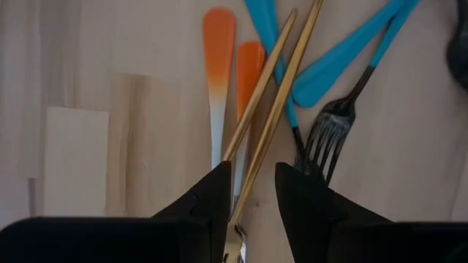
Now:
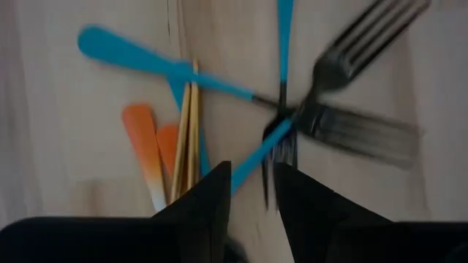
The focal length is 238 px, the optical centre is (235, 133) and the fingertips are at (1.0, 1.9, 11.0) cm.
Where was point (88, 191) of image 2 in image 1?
[131, 88]
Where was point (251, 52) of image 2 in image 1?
out of view
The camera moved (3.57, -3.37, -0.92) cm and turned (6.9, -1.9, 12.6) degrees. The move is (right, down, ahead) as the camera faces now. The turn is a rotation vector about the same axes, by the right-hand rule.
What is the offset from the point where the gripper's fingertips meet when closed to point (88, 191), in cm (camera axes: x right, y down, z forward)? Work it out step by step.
In image 1: (131, 88)
Lens distortion: small
Without the rotation = (131, 88) rotated by (-6.9, 1.9, -12.6) degrees = (137, 140)
Shift in y = 140 - 191 = -51 px
Pixels from centre = 140 - 133 = 7 px
Depth = (focal length * move down - pixels from centre * move ahead) / shift = (238 * (-3.37) - 7 * (-0.92)) / (-51) = (-802.06 - (-6.44)) / (-51) = -795.62 / (-51) = 15.6 cm
Right of the camera = (x - centre x) * depth / focal length = (88 - 235) * 15.6 / 238 = -9.6 cm
Down from the camera = (y - centre y) * depth / focal length = (191 - 133) * 15.6 / 238 = 3.8 cm
Offset = (right, down, depth) - fingertips = (-9.6, 3.8, 15.6) - (1.0, 1.9, 11.0) = (-10.6, 1.9, 4.6) cm
Between the fingers? no
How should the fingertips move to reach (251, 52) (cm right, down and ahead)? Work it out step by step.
In image 1: out of view, so can't triangulate
Estimated depth ≈ 14.7 cm
Right of the camera = (x - centre x) * depth / focal length = (251 - 235) * 14.7 / 238 = 1.0 cm
Down from the camera = (y - centre y) * depth / focal length = (52 - 133) * 14.7 / 238 = -5.0 cm
Offset = (right, down, depth) - fingertips = (1.0, -5.0, 14.7) - (1.0, 1.9, 11.0) = (0.0, -6.9, 3.7) cm
Between the fingers? no
